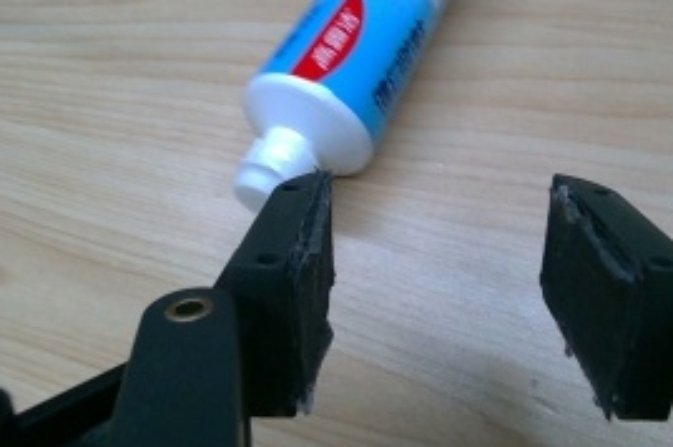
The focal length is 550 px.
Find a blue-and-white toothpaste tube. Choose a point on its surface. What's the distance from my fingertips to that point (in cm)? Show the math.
Where the fingertips would meet: pixel (439, 230), depth ≈ 11.2 cm
Blue-and-white toothpaste tube: pixel (325, 91), depth ≈ 13.1 cm
Ahead = object depth − fingertip depth = 13.1 − 11.2 = 1.9 cm
Right of the fingertips ≈ -2.6 cm
Down from the fingertips ≈ -3.2 cm
Distance = √(ahead² + right² + down²) = √(1.9² + (-2.6)² + (-3.2)²) = 4.5 cm
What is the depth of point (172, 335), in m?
0.063
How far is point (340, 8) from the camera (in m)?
0.145
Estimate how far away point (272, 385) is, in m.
0.077
